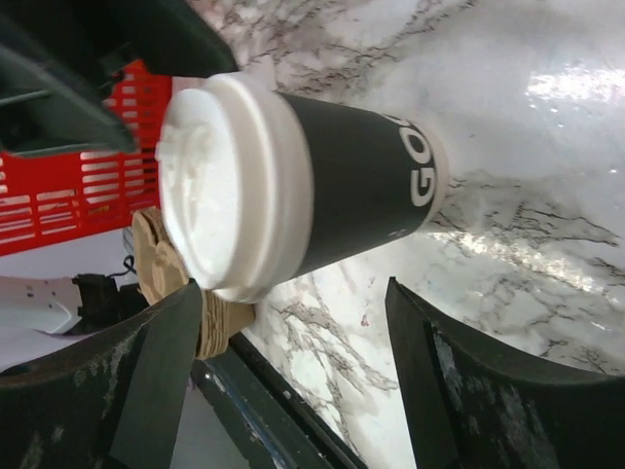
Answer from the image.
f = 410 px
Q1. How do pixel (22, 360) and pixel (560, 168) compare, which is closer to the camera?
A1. Pixel (560, 168) is closer.

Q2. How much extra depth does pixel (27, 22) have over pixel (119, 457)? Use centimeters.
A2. Depth difference is 9cm.

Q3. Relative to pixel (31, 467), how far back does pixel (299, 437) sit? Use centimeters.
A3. Close to 30cm.

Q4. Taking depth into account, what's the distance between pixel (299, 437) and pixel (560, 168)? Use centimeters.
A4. Approximately 31cm.

